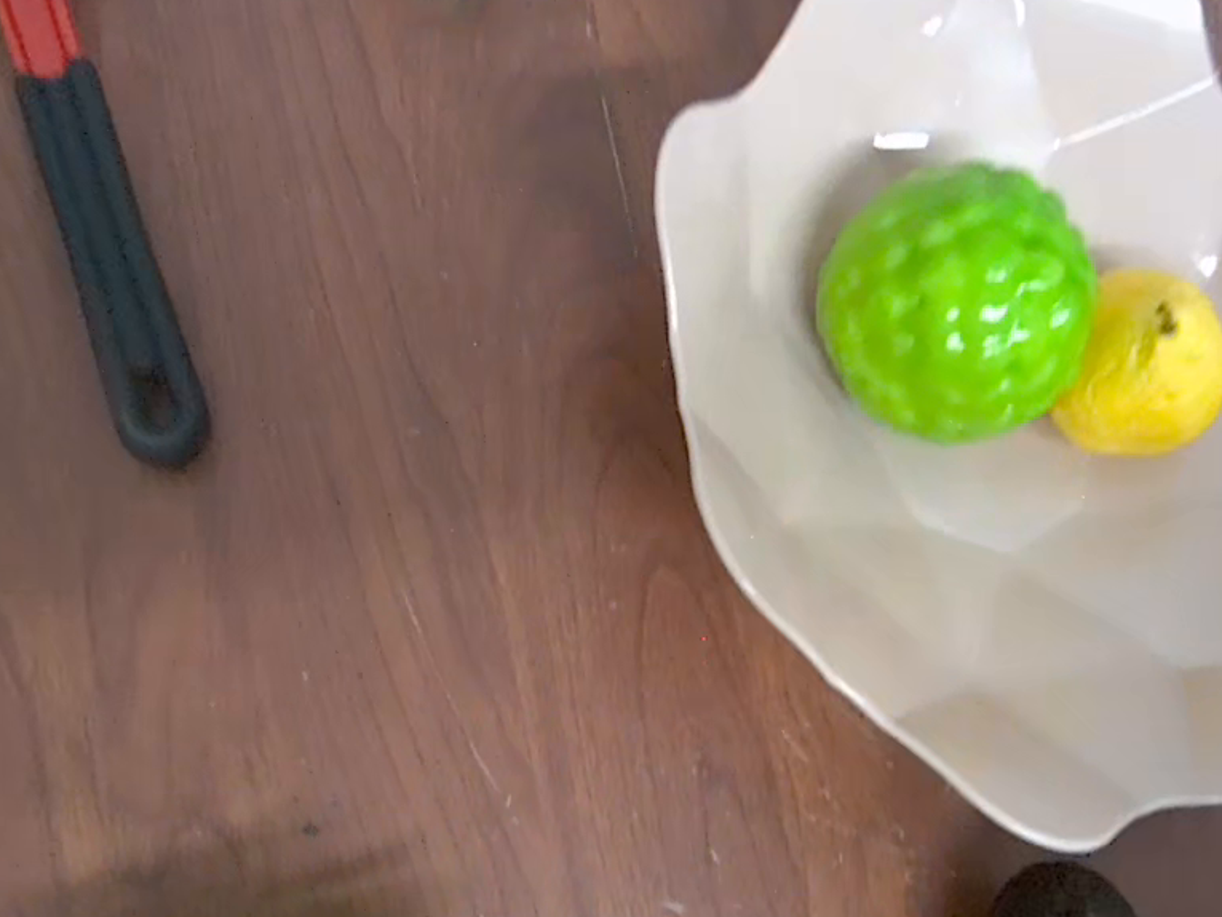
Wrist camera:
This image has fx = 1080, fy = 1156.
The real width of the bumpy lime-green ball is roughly 69 mm.
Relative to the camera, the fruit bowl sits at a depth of 322 mm.
